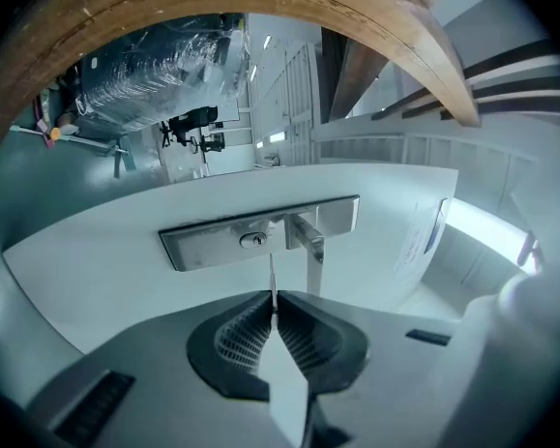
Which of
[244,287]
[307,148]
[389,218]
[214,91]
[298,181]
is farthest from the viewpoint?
[307,148]

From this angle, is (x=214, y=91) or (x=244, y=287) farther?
(x=214, y=91)

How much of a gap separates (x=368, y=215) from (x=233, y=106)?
184.99 inches

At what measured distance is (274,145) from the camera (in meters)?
3.900

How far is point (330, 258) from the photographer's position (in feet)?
1.049

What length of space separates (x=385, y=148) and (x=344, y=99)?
0.724 meters

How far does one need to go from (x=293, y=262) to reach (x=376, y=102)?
6.817 feet

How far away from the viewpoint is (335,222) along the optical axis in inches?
10.36

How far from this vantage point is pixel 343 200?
9.86 inches

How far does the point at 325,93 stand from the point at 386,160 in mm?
1322

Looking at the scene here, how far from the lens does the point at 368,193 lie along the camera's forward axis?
0.279 meters

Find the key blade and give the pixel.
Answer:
(273, 275)

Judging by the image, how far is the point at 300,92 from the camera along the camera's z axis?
215.7 cm

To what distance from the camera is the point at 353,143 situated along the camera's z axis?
5.607 ft

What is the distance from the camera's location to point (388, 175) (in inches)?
11.14

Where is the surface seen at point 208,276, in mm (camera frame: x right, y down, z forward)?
(-130, 97, 243)

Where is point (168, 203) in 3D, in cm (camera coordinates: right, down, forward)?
(-15.1, -2.7, 16.7)

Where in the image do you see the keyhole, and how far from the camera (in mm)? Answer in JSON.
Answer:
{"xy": [252, 241], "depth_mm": 218}

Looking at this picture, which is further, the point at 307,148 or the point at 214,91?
the point at 307,148
